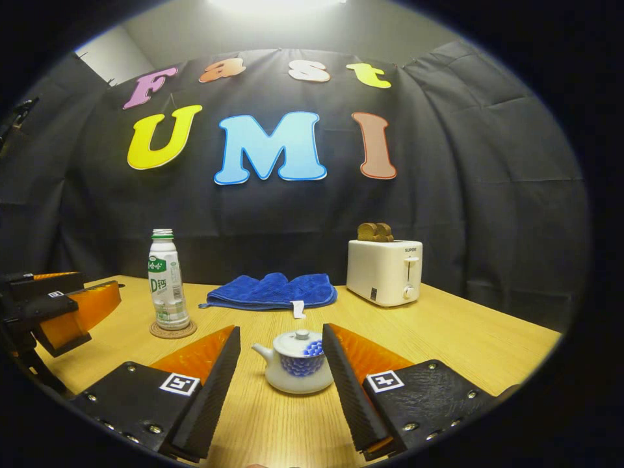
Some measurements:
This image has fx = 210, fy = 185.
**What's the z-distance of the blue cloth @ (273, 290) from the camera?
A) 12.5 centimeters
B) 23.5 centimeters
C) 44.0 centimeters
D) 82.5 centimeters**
C

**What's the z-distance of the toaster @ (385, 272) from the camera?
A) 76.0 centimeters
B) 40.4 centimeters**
B

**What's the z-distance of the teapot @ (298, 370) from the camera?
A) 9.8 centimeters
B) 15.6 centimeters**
B

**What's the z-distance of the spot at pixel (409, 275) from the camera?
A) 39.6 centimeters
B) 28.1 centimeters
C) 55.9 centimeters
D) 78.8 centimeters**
A

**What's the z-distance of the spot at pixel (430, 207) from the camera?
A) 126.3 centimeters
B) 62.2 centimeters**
B

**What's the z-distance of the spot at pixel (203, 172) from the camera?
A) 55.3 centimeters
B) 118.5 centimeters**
A

